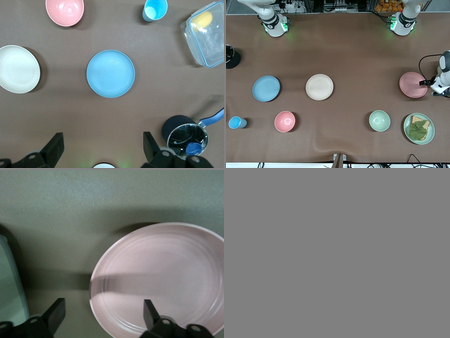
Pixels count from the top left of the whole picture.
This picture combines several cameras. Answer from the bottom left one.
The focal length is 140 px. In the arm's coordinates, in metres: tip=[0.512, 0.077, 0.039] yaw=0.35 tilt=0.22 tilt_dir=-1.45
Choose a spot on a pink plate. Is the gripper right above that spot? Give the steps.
Pink plate: pixel (165, 275)
Where the gripper would land: (107, 288)
Gap right in the image ≈ 0.083 m
Gap up in the image ≈ 0.022 m
Image right, in the arm's axes = (cos(yaw), sin(yaw)) = (cos(0.35), sin(0.35)) = (0.939, 0.343)
Image up, in the arm's axes = (-sin(yaw), cos(yaw)) = (-0.343, 0.939)
Move = gap right × image right + gap up × image up = 0.083 × (0.939, 0.343) + 0.022 × (-0.343, 0.939) = (0.070, 0.049) m
New position = tip + move = (0.512, 0.077) + (0.070, 0.049) = (0.582, 0.126) m
Distance to move = √(0.070² + 0.049²) = 0.085 m
Lined up (within 0.02 m)? 0.085 ≥ 0.02, so no
